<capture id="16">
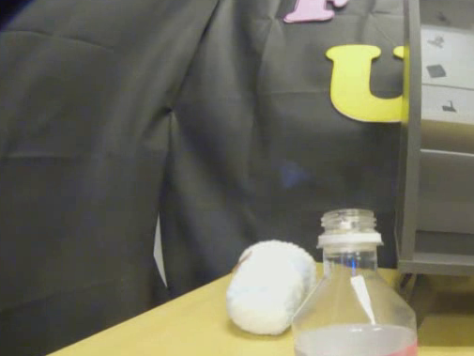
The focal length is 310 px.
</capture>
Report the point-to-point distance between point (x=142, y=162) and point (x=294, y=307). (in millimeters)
Around 748 mm.

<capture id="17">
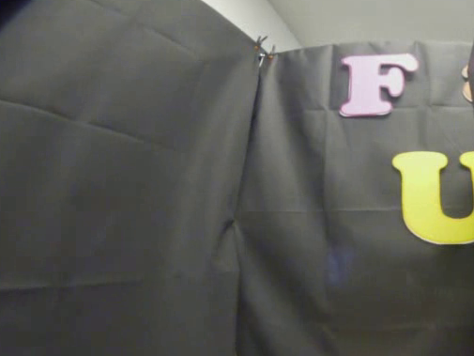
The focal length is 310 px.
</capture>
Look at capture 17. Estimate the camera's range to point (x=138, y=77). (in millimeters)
Around 839 mm.

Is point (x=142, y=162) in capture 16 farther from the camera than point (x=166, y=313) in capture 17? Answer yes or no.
Yes.

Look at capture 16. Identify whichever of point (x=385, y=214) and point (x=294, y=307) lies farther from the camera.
Point (x=385, y=214).

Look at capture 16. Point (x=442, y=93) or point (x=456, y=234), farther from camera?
Point (x=442, y=93).

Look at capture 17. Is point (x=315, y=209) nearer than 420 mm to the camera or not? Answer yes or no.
No.

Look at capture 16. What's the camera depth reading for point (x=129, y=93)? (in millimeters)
Around 933 mm.

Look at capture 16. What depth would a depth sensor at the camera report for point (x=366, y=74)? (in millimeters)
Around 812 mm.

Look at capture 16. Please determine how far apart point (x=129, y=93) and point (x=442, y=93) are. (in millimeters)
Around 907 mm.

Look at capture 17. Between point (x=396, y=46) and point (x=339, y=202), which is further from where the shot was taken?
Point (x=396, y=46).

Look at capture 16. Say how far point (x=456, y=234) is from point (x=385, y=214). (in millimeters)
Around 286 mm.

